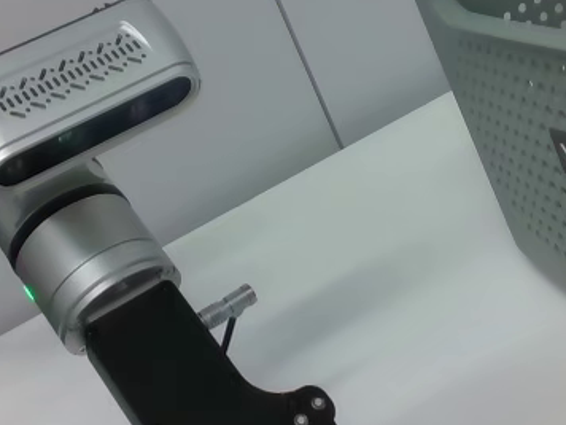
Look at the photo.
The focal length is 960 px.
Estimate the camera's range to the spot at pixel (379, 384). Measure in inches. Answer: around 19.7 inches
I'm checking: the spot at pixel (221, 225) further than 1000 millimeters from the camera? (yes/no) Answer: no
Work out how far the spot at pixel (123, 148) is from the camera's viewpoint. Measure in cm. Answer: around 79.2 centimeters
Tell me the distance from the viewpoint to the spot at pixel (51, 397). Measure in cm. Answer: around 64.3 centimeters
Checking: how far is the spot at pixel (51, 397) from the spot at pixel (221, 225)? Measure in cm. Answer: around 20.8 centimeters
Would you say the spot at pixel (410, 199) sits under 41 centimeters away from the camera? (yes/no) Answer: no
